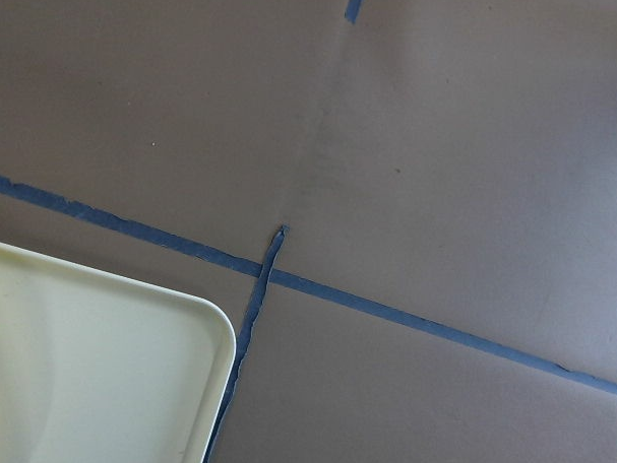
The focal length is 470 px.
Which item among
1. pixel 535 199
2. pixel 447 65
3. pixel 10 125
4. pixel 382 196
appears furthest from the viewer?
pixel 535 199

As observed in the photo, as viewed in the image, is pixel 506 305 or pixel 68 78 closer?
pixel 68 78

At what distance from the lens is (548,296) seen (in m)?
0.43

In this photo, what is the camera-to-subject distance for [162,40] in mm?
316

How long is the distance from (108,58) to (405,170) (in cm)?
22.8

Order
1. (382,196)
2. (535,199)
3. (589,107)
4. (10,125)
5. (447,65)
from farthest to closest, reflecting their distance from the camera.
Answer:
1. (589,107)
2. (535,199)
3. (447,65)
4. (382,196)
5. (10,125)

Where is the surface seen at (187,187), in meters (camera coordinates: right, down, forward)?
(-0.081, -0.030, 0.318)

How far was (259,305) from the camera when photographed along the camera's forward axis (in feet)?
1.09

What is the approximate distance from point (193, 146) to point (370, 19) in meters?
0.18

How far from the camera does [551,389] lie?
425 millimetres

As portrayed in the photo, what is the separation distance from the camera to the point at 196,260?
0.32m

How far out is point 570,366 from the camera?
43.5 cm

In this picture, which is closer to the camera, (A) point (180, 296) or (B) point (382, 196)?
(A) point (180, 296)

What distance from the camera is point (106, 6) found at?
30.5 centimetres

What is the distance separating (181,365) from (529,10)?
0.43 m

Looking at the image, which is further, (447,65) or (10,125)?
(447,65)

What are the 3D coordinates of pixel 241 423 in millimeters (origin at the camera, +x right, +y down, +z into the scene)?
(-46, 132, 325)

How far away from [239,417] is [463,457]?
0.20 m

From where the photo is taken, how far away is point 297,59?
0.35m

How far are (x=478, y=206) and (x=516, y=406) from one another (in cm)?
17.7

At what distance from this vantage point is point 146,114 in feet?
1.02

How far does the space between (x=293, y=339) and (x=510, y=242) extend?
214 millimetres

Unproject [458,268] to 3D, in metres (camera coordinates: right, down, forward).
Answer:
(0.125, 0.031, 0.395)
